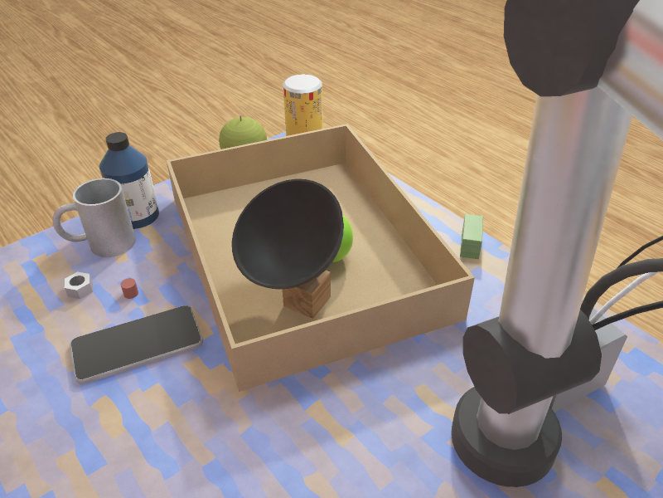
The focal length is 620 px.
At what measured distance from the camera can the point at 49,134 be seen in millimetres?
2437

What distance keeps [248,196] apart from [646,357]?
0.611 metres

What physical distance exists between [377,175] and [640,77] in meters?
0.615

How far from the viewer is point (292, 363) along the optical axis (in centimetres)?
71.7

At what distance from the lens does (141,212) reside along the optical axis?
0.928 metres

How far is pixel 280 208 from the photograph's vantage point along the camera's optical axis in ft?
2.685

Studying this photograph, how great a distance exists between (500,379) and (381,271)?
340 mm

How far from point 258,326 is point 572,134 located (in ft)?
1.591

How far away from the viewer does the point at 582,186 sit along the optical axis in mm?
427

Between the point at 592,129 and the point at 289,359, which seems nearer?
the point at 592,129

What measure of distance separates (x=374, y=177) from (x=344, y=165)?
11.7cm

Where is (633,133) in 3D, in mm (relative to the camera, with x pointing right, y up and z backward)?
(1178, 451, -2419)

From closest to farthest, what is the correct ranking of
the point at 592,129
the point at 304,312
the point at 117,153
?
the point at 592,129 < the point at 304,312 < the point at 117,153

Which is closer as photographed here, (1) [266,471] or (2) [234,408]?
(1) [266,471]

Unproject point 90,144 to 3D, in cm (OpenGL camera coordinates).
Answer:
(-92.5, 40.3, -238.3)

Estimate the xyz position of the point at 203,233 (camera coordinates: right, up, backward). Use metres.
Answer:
(-0.191, 0.023, -0.927)

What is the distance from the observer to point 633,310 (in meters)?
0.610

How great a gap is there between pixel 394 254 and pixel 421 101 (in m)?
1.872

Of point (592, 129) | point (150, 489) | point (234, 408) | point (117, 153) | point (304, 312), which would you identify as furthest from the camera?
point (117, 153)

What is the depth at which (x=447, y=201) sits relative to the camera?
208.8 centimetres

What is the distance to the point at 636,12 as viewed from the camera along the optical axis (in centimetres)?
34.4

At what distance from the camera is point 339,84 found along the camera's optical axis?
2.756 metres
